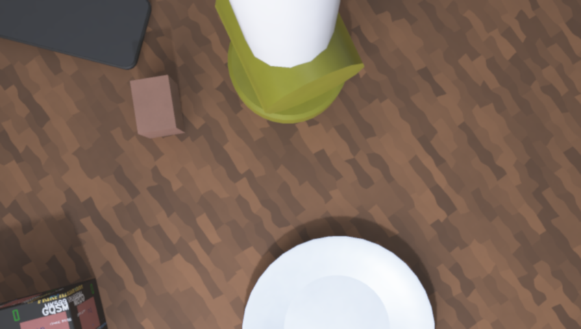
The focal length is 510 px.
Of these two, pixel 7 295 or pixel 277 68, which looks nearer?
pixel 277 68

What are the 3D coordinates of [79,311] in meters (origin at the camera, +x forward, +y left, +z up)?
(0.465, 0.191, -0.133)

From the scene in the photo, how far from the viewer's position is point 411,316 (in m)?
0.512

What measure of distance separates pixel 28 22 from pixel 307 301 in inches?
15.82

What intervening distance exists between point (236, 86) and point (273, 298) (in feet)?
0.697

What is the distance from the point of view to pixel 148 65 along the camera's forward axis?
0.532 meters

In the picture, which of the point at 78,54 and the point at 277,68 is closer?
the point at 277,68

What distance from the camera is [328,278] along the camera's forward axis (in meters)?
0.521

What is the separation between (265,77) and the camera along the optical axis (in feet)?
1.300

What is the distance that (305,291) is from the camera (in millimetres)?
520

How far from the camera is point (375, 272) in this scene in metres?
0.516

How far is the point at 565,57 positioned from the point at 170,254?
1.510ft

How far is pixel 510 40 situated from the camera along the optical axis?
0.539m

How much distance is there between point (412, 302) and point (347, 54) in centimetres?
26.2

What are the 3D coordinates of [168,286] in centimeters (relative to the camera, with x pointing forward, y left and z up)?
(52.2, 12.4, -12.4)

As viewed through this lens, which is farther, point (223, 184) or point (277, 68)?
point (223, 184)

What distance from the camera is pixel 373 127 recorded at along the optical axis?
0.533m
